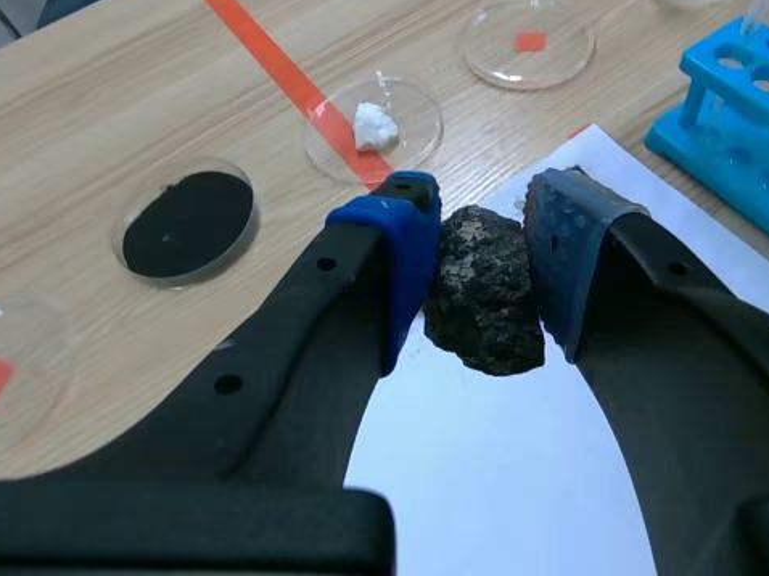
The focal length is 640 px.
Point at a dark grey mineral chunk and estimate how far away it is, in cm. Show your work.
Pixel: (481, 306)
Opposite edges: (484, 209), (484, 372)
Span in the image = 372 - 209 = 163 px
True span ≈ 3.7 cm
Depth = focal length * true span / span in the image = 640 * 3.7 / 163 = 14.5 cm
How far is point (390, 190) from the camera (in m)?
0.131
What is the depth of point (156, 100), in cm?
46.1
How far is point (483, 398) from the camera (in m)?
0.304
